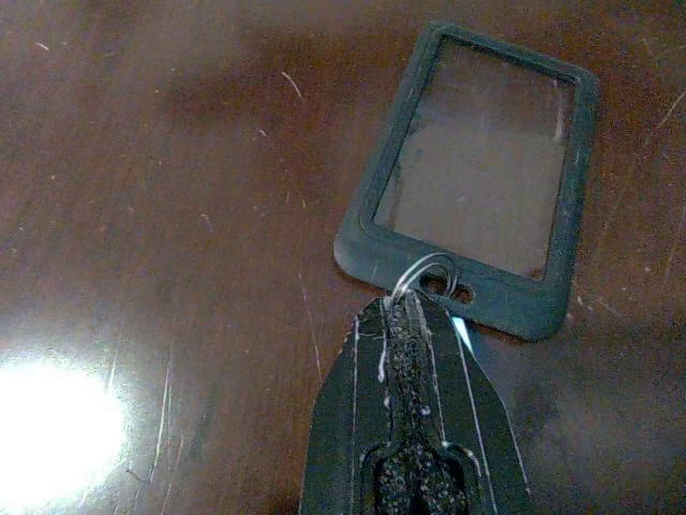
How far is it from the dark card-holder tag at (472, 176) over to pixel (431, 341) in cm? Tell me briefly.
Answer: Taking depth into account, the dark card-holder tag at (472, 176) and pixel (431, 341) are 6.9 centimetres apart.
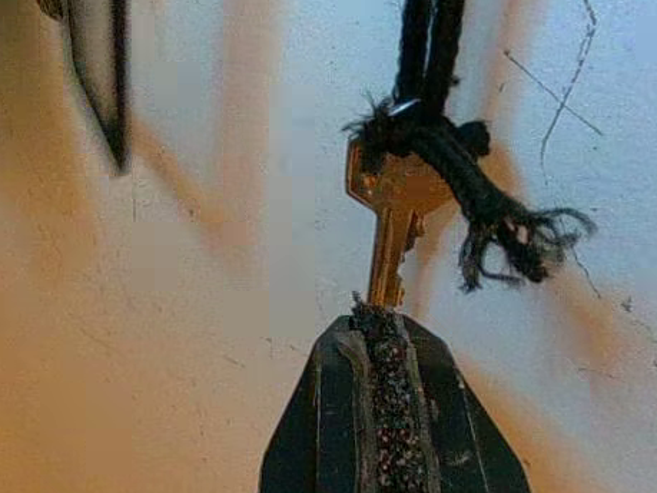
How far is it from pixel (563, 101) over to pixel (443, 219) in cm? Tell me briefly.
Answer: Taking depth into account, pixel (563, 101) and pixel (443, 219) are 3.0 centimetres apart.
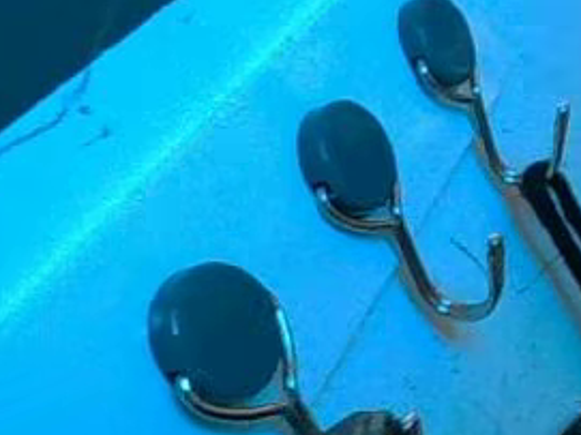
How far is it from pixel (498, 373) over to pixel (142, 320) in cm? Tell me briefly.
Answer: Taking depth into account, pixel (498, 373) and pixel (142, 320) are 7.4 centimetres apart.
